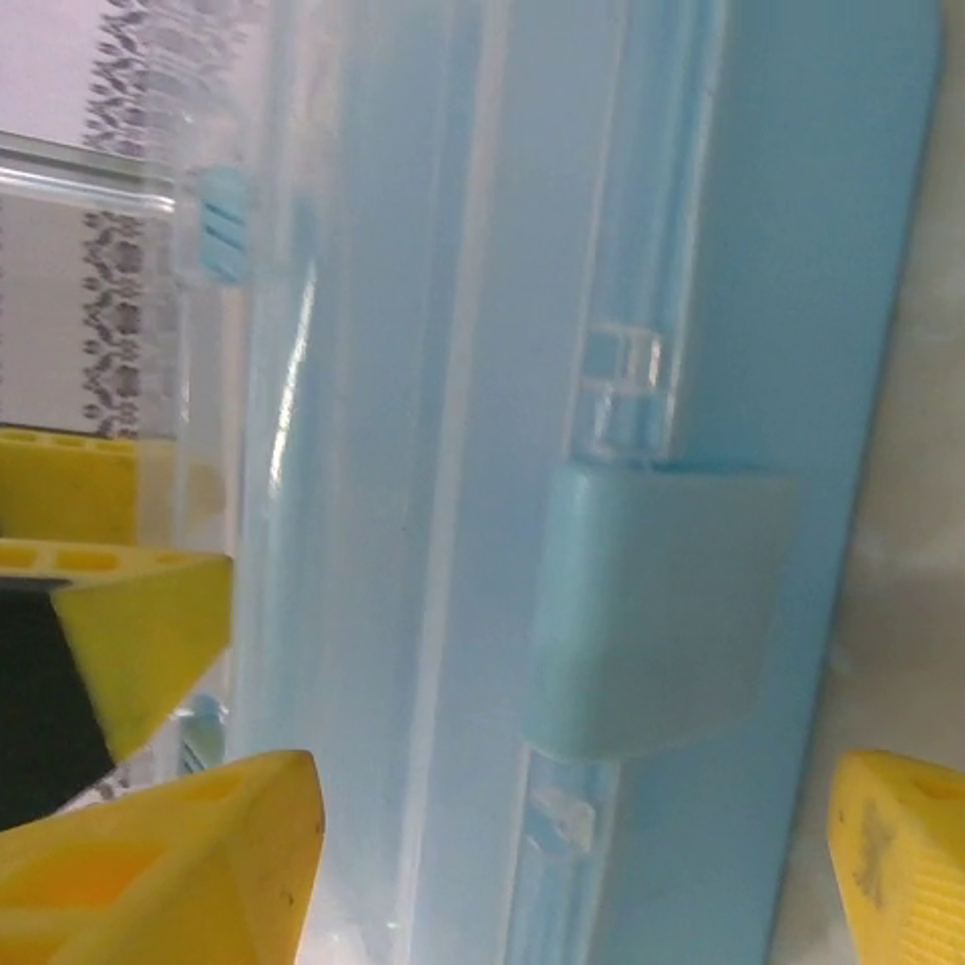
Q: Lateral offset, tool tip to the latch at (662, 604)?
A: Right 0.6 in
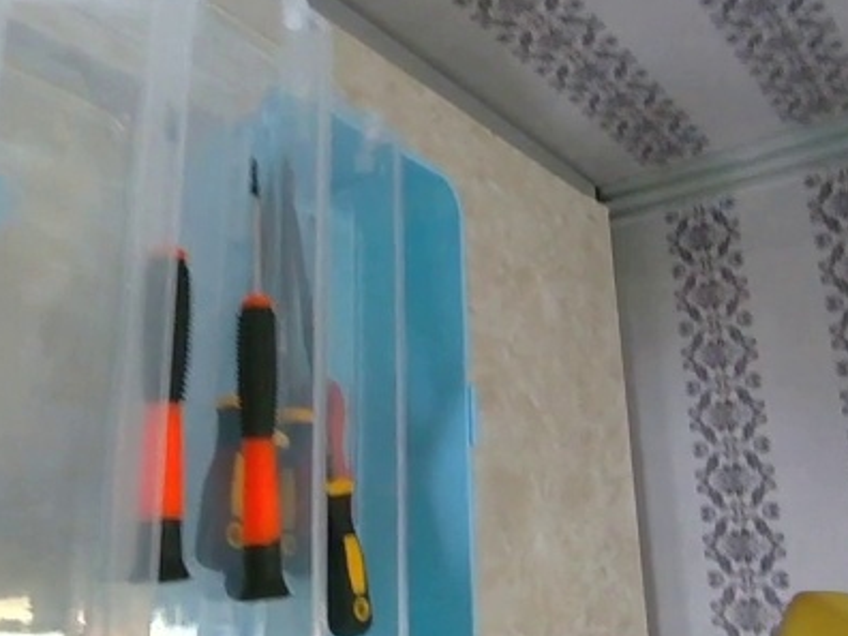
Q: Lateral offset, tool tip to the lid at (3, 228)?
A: Left 5.6 in
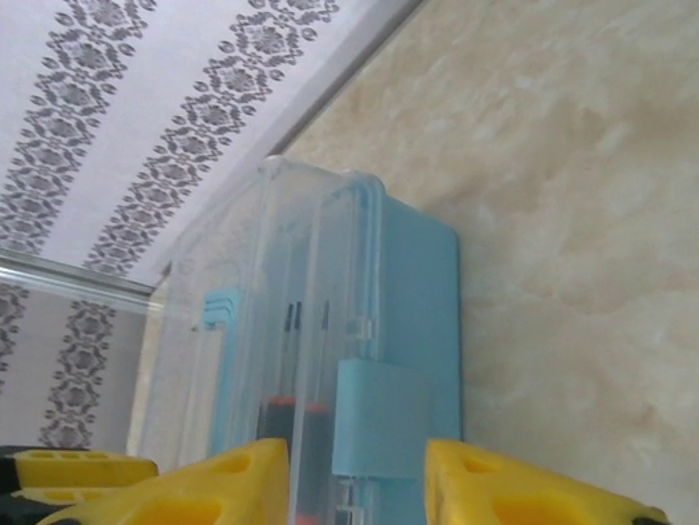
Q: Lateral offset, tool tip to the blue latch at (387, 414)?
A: Right 0.6 in
